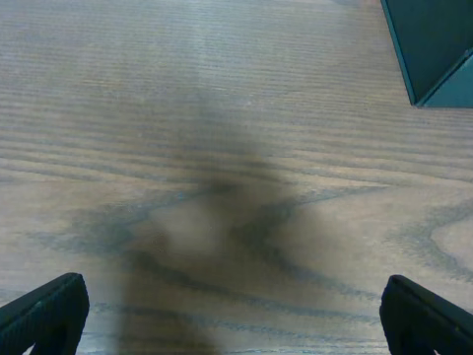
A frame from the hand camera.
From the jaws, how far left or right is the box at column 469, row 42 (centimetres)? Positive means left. -14.7
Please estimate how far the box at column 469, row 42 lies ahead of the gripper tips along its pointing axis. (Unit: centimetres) 14.3
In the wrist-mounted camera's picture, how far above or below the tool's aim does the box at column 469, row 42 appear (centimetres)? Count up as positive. 6.1
